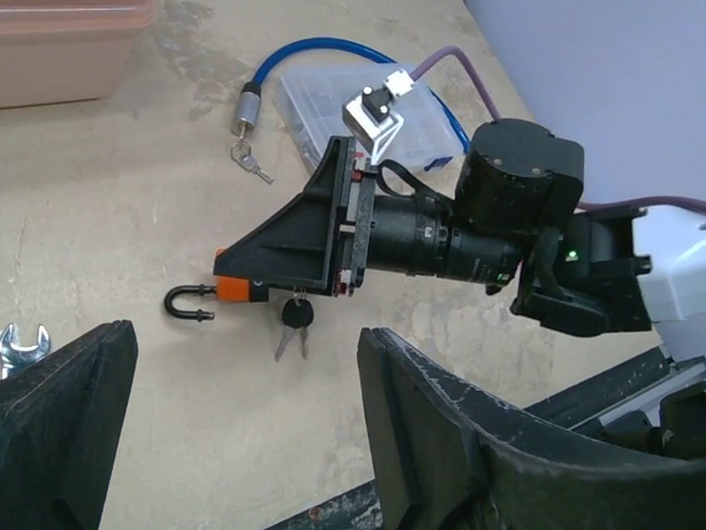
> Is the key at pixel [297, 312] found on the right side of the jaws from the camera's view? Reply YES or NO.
YES
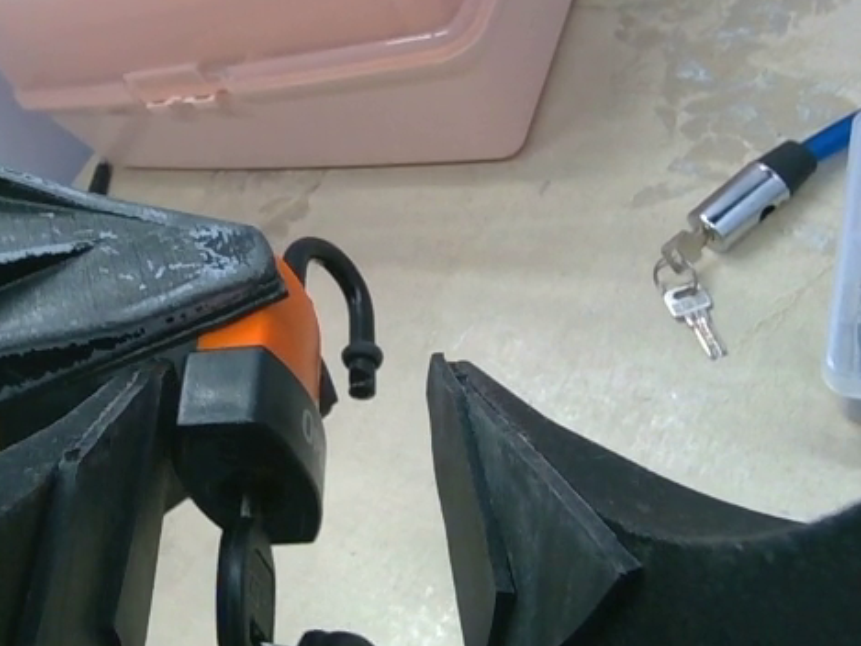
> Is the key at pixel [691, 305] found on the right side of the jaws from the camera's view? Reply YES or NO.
YES
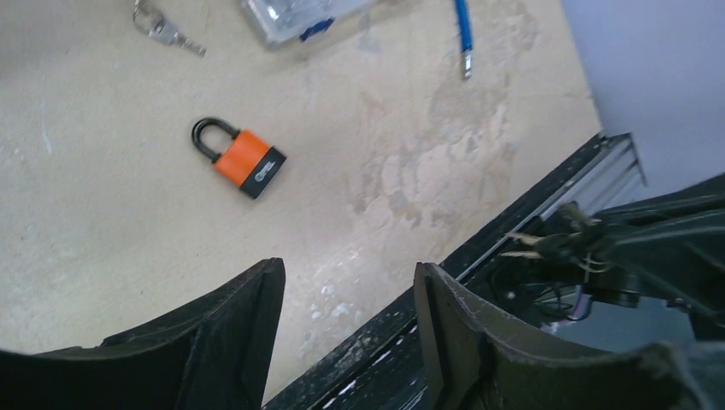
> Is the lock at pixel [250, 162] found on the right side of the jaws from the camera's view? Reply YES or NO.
NO
